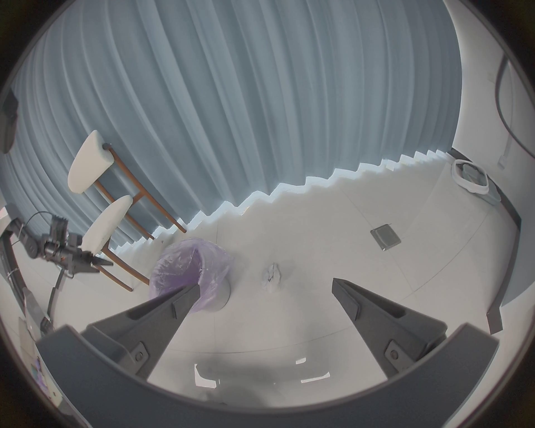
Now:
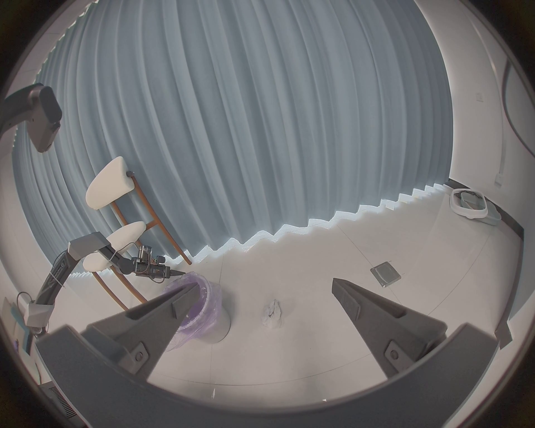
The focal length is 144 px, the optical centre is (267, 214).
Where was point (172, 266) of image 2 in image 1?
[167, 238]
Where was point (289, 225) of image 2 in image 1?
[285, 183]
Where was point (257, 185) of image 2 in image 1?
[249, 142]
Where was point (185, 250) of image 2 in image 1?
[178, 218]
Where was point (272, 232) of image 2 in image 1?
[268, 192]
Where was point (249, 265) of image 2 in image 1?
[245, 228]
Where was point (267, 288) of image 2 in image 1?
[265, 251]
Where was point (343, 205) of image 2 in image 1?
[343, 163]
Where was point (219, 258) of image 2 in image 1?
[214, 223]
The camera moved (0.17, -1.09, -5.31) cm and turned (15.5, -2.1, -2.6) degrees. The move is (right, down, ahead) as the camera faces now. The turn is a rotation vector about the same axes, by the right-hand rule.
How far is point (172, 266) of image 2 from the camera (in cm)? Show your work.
Match in image 1: (167, 238)
Lens distortion: too large to triangulate
Depth by eye ≈ 93.7 cm
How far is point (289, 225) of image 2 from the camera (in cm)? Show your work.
Match in image 1: (285, 183)
Lens distortion: small
Without the rotation = (285, 183) rotated by (-15.5, 2.1, 2.6) degrees = (290, 223)
Disparity in y = 223 - 225 = -2 px, too small to triangulate
Depth by eye ≈ 100.4 cm
